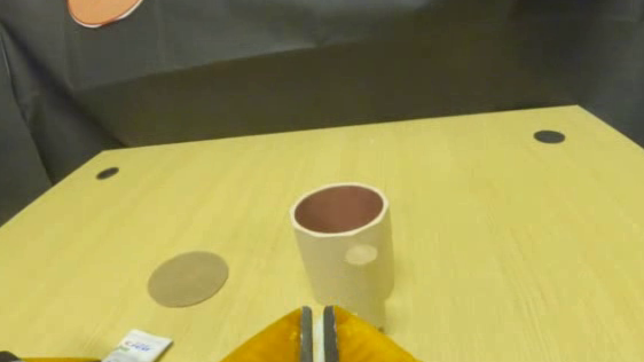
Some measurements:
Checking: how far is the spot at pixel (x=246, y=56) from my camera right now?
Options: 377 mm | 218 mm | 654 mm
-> 654 mm
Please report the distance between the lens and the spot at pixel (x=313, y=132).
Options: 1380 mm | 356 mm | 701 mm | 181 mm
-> 701 mm
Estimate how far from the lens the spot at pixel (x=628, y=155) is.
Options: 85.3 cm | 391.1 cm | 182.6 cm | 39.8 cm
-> 39.8 cm
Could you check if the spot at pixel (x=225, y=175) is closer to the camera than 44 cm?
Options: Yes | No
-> No
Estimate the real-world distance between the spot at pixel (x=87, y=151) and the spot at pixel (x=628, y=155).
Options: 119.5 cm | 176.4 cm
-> 119.5 cm
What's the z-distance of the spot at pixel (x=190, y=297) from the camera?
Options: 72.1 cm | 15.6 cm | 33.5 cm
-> 33.5 cm
